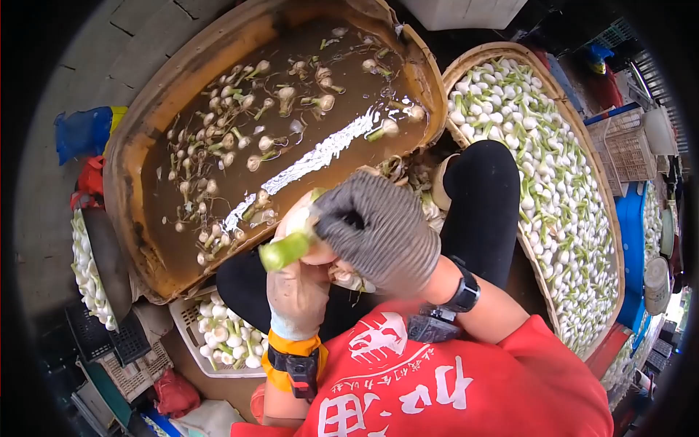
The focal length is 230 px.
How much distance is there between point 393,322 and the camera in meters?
0.298

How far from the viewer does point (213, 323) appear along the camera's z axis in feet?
2.061

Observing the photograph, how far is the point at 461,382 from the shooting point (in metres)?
0.163

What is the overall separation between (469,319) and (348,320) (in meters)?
0.246

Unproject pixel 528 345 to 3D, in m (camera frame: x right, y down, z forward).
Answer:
(0.205, 0.134, 0.181)

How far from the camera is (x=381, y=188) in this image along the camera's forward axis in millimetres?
177

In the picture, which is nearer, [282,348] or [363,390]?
[363,390]

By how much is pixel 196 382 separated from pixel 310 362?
1.473m

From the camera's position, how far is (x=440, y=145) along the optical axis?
83.3 centimetres

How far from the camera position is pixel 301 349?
0.815ft

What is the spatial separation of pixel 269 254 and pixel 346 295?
0.330 metres

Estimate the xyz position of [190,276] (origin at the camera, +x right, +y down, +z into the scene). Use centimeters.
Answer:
(-58.6, 15.7, 62.6)

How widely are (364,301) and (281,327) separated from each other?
0.802ft

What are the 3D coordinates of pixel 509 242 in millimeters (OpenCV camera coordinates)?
(278, 18, 336)

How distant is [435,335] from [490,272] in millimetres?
207

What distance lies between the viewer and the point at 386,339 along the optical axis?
275mm

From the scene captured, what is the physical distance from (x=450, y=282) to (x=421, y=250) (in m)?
0.060

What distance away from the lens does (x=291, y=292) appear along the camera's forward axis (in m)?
0.216

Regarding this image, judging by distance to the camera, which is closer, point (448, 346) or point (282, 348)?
point (448, 346)

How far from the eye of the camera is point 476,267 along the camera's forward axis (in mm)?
340
